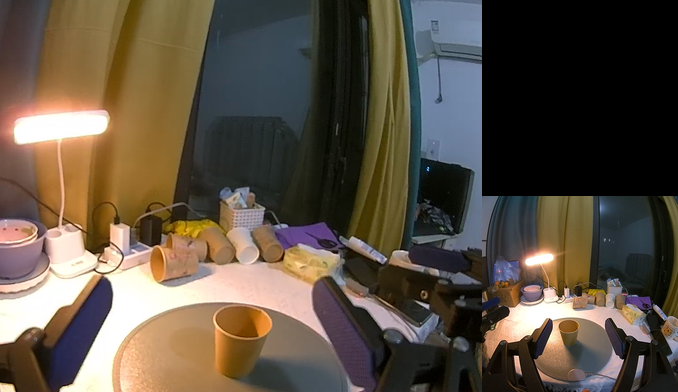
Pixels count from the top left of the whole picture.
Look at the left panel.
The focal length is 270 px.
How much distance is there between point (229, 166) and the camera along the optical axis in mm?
889

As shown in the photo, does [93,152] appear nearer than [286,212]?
Yes

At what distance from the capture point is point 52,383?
0.054 meters

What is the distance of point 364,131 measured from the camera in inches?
46.96

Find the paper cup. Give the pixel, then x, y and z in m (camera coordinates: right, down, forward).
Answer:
[241, 339], at (0.003, 0.154, 0.260)

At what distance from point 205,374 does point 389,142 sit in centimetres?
124.6

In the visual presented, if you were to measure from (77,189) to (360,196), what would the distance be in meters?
1.160

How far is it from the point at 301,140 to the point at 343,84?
1.241ft

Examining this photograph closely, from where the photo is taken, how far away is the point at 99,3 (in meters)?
0.374

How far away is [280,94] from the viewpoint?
3.481ft

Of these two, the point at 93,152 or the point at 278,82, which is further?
the point at 278,82

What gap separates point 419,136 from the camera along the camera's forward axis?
3.696 feet

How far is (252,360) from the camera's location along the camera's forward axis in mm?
282

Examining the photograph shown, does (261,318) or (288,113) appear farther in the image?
(288,113)

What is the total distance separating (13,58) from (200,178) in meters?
0.603

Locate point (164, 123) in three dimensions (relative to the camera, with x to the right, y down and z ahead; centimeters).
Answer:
(-17.3, -16.7, 58.2)

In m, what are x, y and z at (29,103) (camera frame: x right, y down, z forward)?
(-0.389, -0.182, 0.365)

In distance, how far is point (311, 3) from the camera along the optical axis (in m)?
1.138
